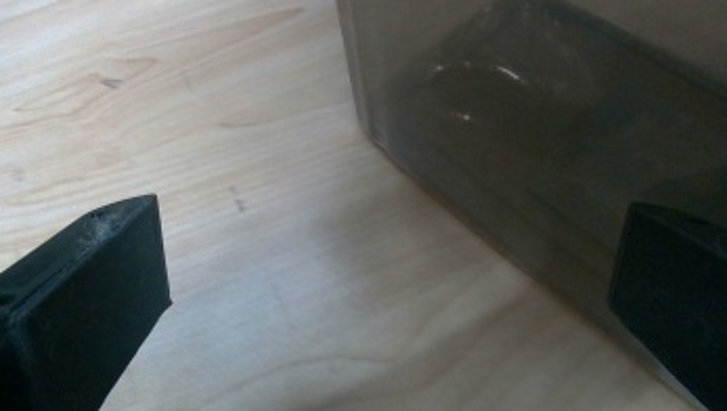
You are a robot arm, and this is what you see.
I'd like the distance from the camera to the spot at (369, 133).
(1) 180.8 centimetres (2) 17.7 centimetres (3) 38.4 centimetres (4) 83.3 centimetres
(2) 17.7 centimetres
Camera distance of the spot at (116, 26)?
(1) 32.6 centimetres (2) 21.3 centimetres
(2) 21.3 centimetres
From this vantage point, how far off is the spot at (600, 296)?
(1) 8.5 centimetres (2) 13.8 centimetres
(2) 13.8 centimetres
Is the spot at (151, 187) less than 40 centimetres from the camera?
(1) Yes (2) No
(1) Yes
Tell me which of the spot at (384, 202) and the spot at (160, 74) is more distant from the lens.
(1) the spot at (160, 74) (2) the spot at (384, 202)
(1) the spot at (160, 74)
